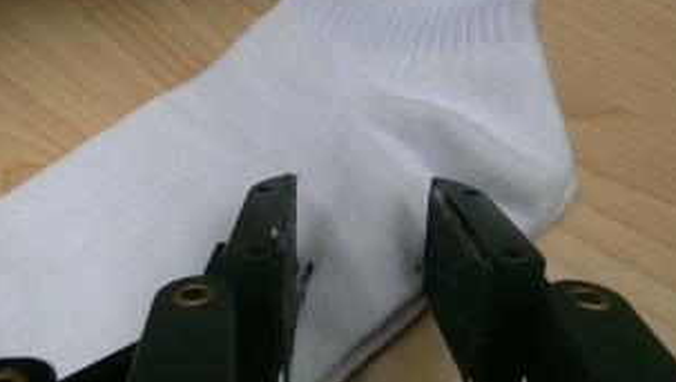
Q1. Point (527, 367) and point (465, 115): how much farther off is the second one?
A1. 45 mm

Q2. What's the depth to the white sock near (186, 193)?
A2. 115 mm

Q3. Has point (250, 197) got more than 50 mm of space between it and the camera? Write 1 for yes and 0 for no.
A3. 1

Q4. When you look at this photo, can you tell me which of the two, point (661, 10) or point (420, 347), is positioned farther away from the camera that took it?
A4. point (661, 10)

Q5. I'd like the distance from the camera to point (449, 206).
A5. 86 mm

